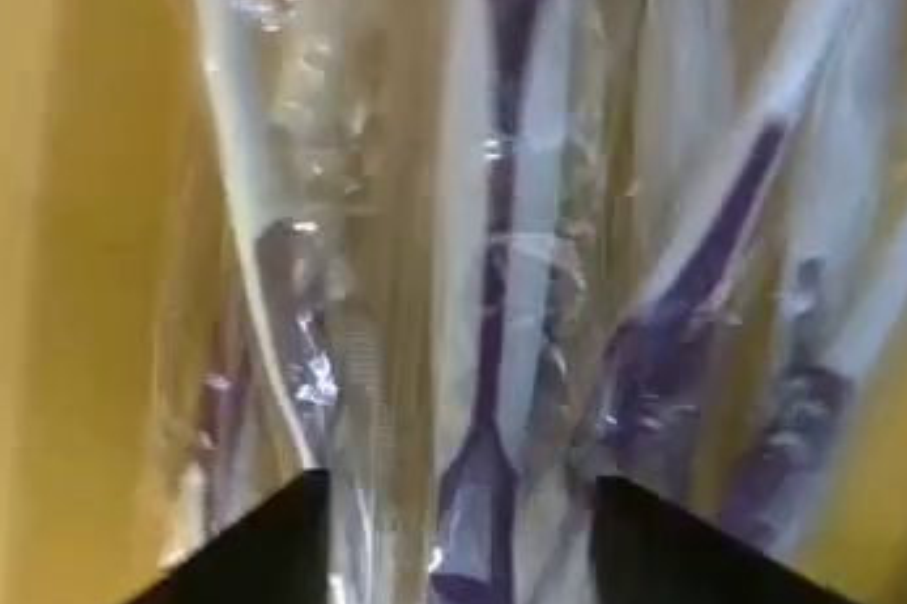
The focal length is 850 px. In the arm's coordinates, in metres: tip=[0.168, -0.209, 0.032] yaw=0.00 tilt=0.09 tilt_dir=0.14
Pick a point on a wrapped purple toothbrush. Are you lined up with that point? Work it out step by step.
Wrapped purple toothbrush: at (471, 469)
Where the gripper would land: (457, 488)
Offset right in the picture ≈ 0.002 m
Offset up in the picture ≈ 0.002 m
Picture right, in the arm's axes = (cos(yaw), sin(yaw)) = (cos(0.00), sin(0.00)) = (1.000, 0.000)
Picture up, in the arm's axes = (-sin(yaw), cos(yaw)) = (0.000, 1.000)
Move = offset right × picture right + offset up × picture up = 0.002 × (1.000, 0.000) + 0.002 × (0.000, 1.000) = (0.002, 0.002) m
Target = tip + move = (0.168, -0.209) + (0.002, 0.002) = (0.170, -0.207) m
Length of the move = √(0.002² + 0.002²) = 0.003 m
Lined up (within 0.02 m)? 0.003 < 0.02, so yes
